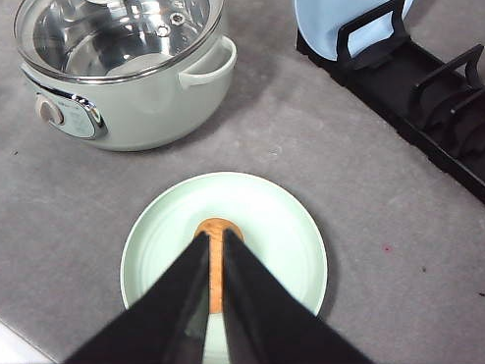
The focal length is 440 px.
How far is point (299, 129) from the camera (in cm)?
54.8
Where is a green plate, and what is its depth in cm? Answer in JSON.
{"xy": [281, 234], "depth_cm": 46.0}
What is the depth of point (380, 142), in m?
0.526
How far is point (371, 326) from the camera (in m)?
0.408
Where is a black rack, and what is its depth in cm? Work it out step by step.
Position in the image: (440, 108)
Edge pixels: (405, 137), (482, 46)
Size in the image = √((482 - 405)² + (137 - 46)²) = 119 px
True size ≈ 13.0 cm
Distance = focal length × true size / size in the image = 440 × 13.0 / 119 = 48.1 cm
